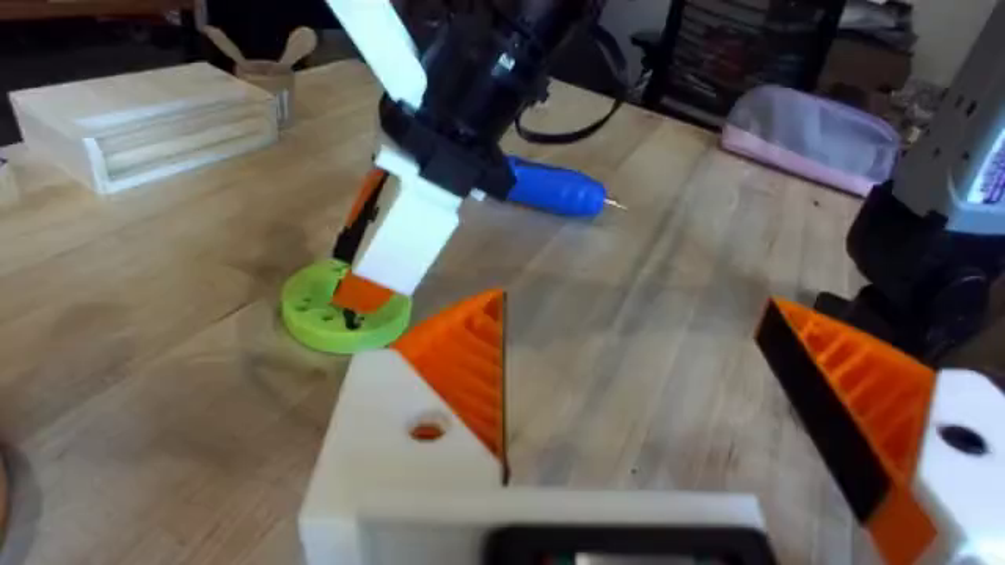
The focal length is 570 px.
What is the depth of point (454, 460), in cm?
9.9
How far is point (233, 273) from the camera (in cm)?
42.8
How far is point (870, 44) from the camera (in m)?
1.781
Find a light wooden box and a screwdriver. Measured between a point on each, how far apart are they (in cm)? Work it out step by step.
Light wooden box: pixel (149, 116), depth ≈ 50.6 cm
Screwdriver: pixel (548, 185), depth ≈ 56.3 cm
Difference in the image plane ≈ 36.2 cm
Depth difference = 56.3 - 50.6 = 5.7 cm
Distance = sqrt(difference in the image plane^2 + depth difference^2) = sqrt(36.2^2 + 5.7^2) = 36.6 cm
